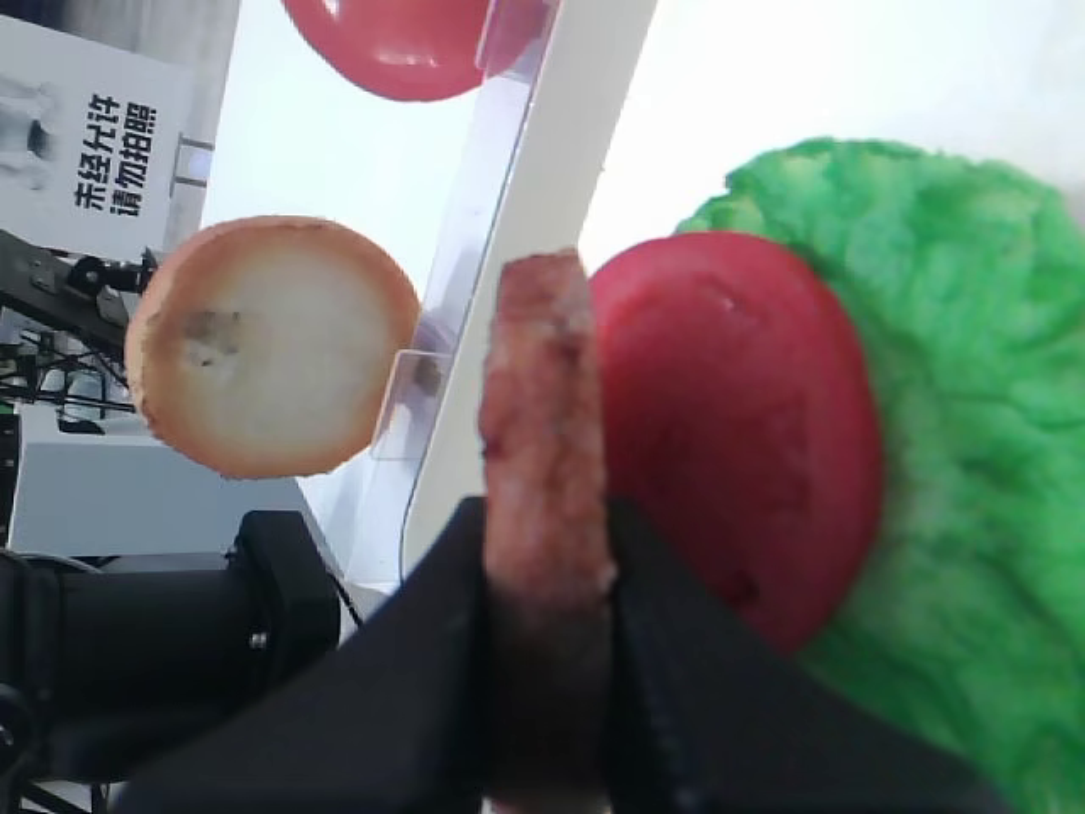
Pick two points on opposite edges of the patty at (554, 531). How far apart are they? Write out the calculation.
Actual size ~ 1.4 cm
Opposite edges: (486, 534), (608, 530)
Size in the image = sqrt((608 - 486)**2 + (534 - 530)**2) = 122 px
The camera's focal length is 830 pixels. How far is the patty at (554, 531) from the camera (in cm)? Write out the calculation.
Depth = focal length * actual size / size in the image = 830 * 1.4 / 122 = 9.5 cm
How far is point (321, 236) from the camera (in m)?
0.276
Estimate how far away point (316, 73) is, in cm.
46.5
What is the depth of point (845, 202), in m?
0.144
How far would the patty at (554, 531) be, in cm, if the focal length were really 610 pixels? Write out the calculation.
Depth = focal length * actual size / size in the image = 610 * 1.4 / 122 = 7.0 cm
